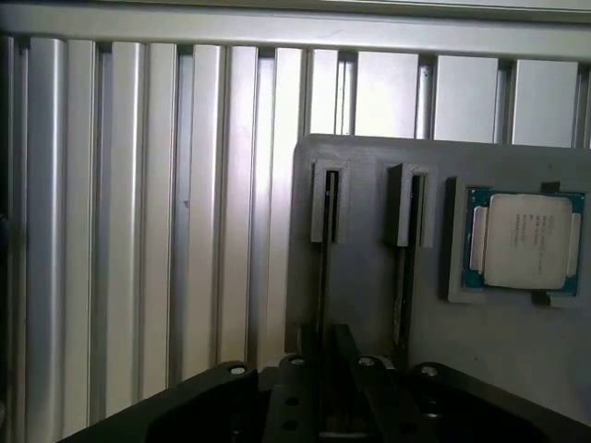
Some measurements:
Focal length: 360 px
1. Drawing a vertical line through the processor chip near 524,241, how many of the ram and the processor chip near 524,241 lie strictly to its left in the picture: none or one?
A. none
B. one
B
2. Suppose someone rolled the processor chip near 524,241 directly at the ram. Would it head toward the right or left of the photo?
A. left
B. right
A
